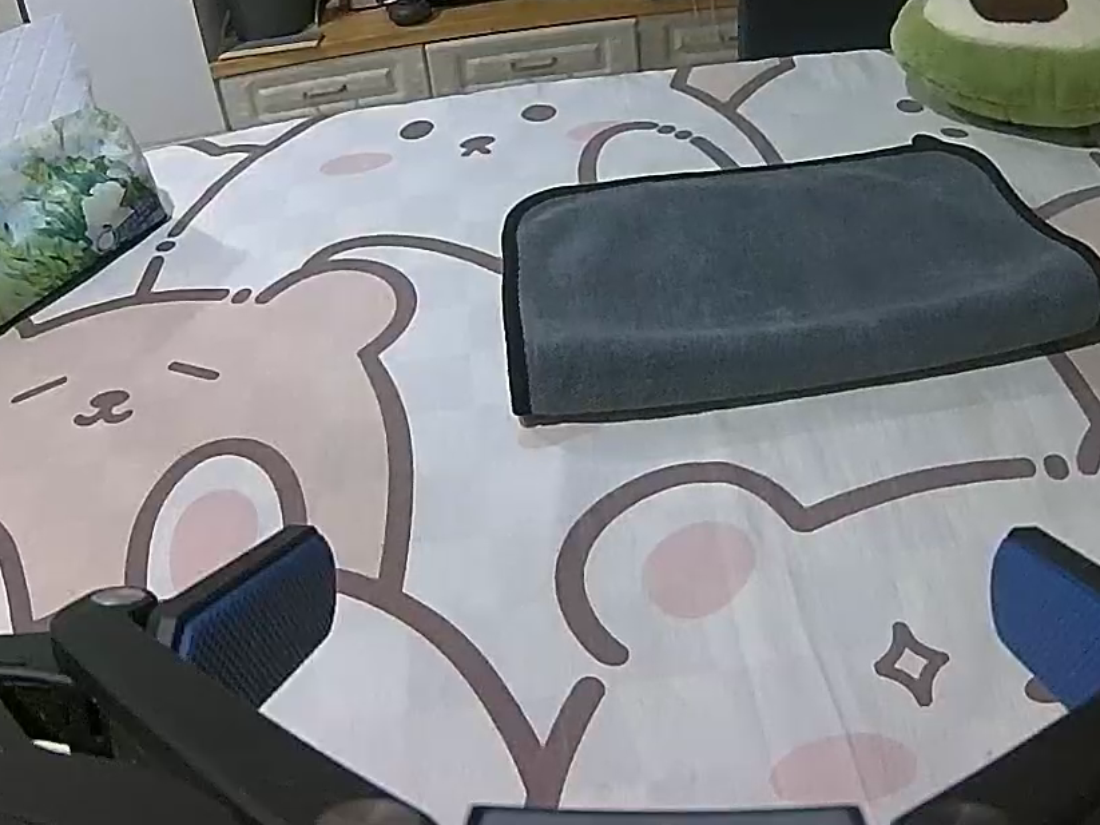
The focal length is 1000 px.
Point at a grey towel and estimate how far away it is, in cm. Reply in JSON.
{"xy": [801, 282], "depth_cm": 50.6}
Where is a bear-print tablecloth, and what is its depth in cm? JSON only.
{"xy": [159, 425], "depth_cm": 45.9}
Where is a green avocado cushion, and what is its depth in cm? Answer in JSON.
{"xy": [1021, 35], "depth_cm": 59.9}
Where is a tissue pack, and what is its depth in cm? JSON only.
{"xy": [12, 209], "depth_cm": 52.3}
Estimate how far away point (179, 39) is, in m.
2.047
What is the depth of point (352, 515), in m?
0.412
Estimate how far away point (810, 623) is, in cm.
36.1
